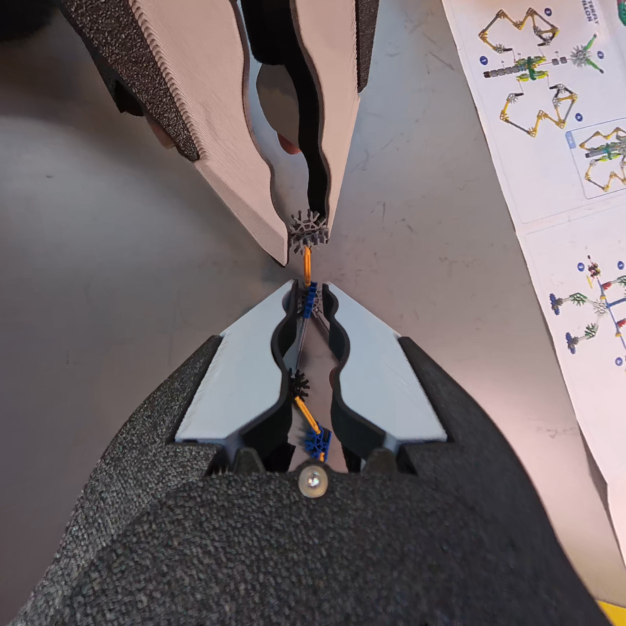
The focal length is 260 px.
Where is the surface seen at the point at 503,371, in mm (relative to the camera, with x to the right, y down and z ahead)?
(132, 41, 182)

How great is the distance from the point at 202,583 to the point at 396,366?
2.61 inches

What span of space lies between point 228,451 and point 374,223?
15.6 cm

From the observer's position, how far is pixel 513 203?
0.191m

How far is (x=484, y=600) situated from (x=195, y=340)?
0.147 metres

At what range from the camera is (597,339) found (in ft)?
0.645

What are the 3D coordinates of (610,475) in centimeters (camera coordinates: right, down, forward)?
(21.6, 11.8, 19.1)

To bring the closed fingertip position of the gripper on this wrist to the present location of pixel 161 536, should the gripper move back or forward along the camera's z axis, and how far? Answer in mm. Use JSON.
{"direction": "back", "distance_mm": 108}

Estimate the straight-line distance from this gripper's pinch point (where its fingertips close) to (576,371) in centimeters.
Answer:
20.5

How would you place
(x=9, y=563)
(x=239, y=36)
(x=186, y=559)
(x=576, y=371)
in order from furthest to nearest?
1. (x=576, y=371)
2. (x=9, y=563)
3. (x=239, y=36)
4. (x=186, y=559)

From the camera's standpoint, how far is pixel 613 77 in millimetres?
211

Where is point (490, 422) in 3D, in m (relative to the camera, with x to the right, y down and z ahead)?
(0.045, 0.028, 0.067)

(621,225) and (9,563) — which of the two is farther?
(621,225)

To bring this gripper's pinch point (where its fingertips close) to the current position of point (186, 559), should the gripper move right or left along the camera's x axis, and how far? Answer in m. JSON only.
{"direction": "left", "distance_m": 0.020}

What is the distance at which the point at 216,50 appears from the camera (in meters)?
0.072

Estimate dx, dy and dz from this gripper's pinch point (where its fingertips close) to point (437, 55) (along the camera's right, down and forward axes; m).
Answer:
(0.089, -0.170, 0.035)

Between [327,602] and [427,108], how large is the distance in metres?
0.249

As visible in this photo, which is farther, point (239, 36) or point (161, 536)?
point (239, 36)

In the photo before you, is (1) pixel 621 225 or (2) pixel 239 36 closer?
(2) pixel 239 36

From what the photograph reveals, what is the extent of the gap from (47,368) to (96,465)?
0.056 meters

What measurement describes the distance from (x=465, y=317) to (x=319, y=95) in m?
0.156

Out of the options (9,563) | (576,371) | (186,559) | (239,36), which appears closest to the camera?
(186,559)

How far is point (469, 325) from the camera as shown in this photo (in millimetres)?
180

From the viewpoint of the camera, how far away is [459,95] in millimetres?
189

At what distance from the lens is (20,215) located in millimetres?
139

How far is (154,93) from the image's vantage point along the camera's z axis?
0.228ft

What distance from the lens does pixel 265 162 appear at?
0.095 metres
